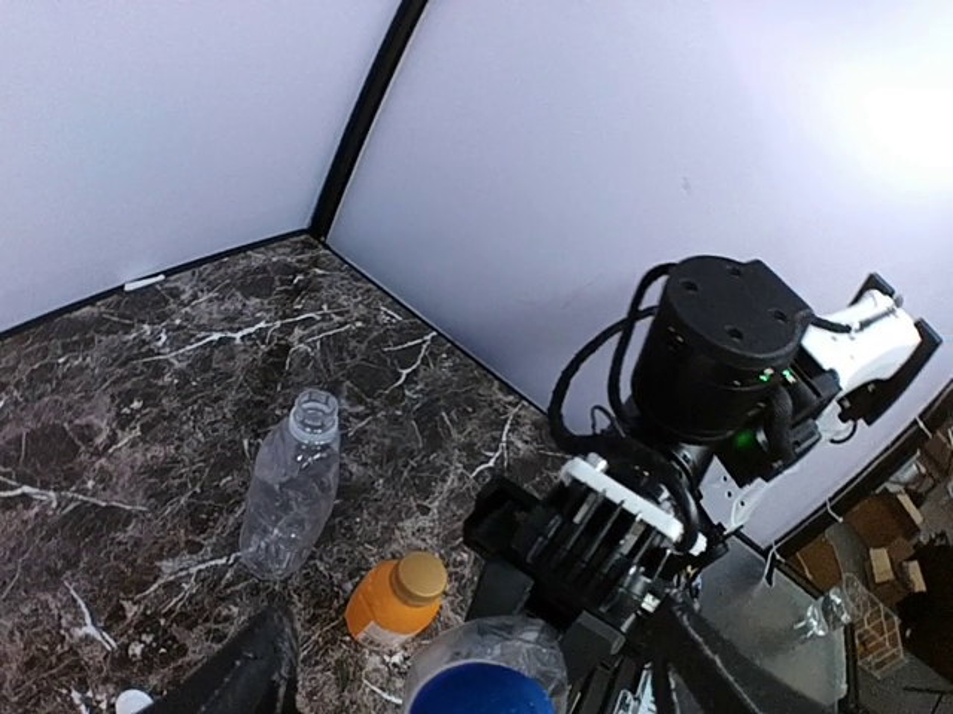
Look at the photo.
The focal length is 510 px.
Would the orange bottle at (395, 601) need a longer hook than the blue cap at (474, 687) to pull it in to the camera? yes
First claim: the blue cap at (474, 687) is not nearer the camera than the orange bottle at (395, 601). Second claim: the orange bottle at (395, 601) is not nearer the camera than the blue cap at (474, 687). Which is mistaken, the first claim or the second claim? the first claim
